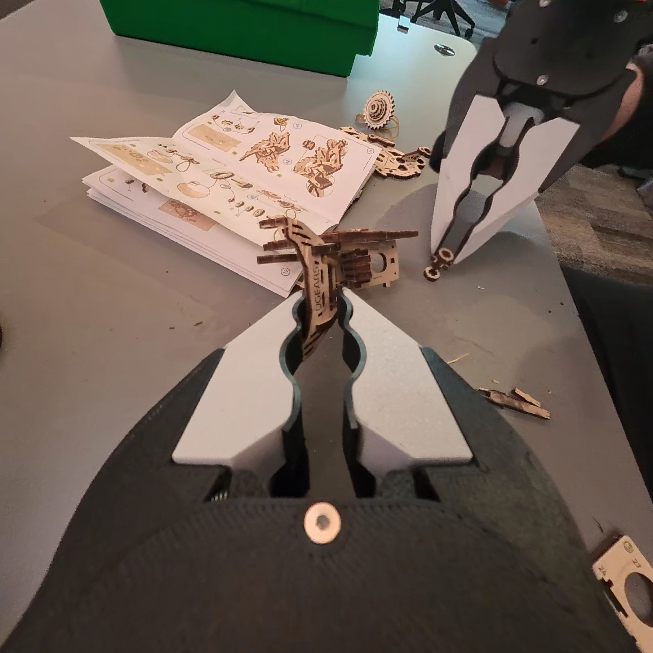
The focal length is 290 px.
**Question:** What is the distance between the camera and point (83, 196)? I need it in inches.
**Answer:** Roughly 8 inches.

**Question:** Estimate the distance from the camera to point (452, 164). I need it in inches.
**Answer:** Roughly 8 inches.

**Question:** How much distance lies between point (83, 196) and point (149, 26), point to point? I need it in inches.
**Answer:** Roughly 10 inches.

**Question:** Depth order question: does point (92, 118) come after point (85, 38) going away from the camera? Reply YES or NO.
**Answer:** NO.

